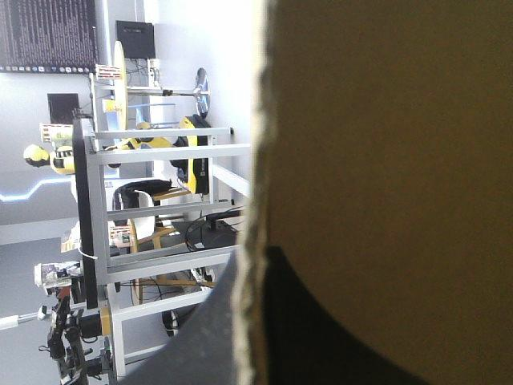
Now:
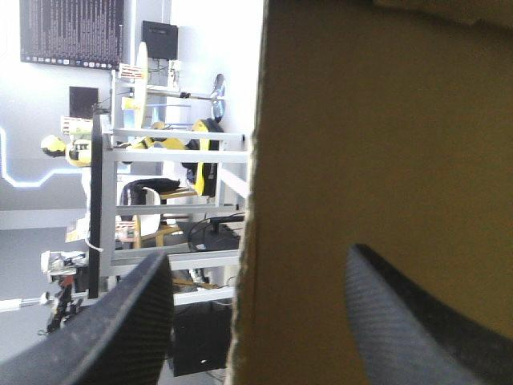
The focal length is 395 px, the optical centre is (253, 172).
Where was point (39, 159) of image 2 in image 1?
[25, 171]
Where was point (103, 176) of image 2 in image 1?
[89, 181]
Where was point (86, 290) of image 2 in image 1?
[85, 300]
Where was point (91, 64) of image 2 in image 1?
[68, 69]
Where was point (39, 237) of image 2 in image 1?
[32, 250]
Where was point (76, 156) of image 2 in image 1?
[61, 164]
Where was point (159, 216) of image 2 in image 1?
[153, 218]
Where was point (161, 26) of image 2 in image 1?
[136, 24]
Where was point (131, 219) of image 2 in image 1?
[125, 223]
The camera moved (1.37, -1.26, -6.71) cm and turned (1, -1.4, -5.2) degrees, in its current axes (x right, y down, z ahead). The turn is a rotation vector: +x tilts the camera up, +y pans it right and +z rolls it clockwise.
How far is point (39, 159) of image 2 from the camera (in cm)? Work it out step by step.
In image 1: (25, 171)
Lens distortion: small
Corrected for the turn = (25, 171) rotated by (-1, 1.4, 5.2) degrees = (38, 158)
Disparity in x = 38 - 39 = -1 px, too small to triangulate
Depth by eye ~ 527.8 cm
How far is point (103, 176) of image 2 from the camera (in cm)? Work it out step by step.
In image 1: (89, 181)
Lens distortion: small
Corrected for the turn = (89, 181) rotated by (-1, 1.4, 5.2) degrees = (100, 173)
Disparity in x = 100 - 103 = -3 px, too small to triangulate
Depth by eye ~ 197.3 cm
